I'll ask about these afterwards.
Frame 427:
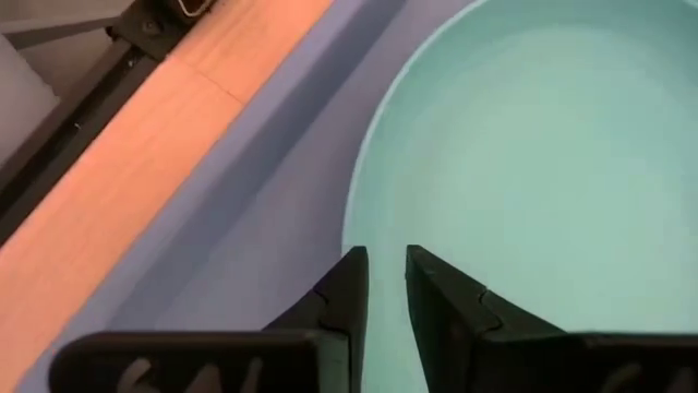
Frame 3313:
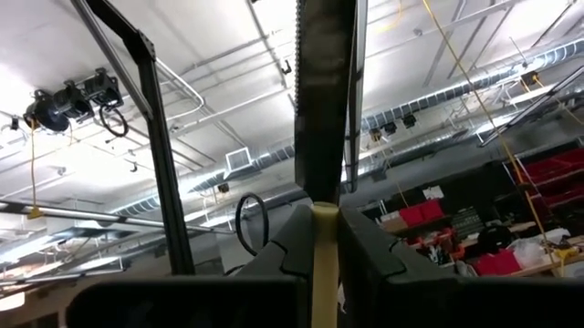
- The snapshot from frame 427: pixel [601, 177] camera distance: 0.173 m
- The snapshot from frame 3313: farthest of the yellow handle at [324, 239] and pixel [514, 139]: pixel [514, 139]
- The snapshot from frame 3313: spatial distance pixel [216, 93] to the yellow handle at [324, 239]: 2.964 m
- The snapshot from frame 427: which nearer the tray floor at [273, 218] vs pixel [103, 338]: pixel [103, 338]
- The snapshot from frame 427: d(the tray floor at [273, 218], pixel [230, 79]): 0.063 m
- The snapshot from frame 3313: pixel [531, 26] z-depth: 3.502 m
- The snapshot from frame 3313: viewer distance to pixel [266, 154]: 3.816 m
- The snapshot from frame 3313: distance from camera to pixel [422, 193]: 4.549 m
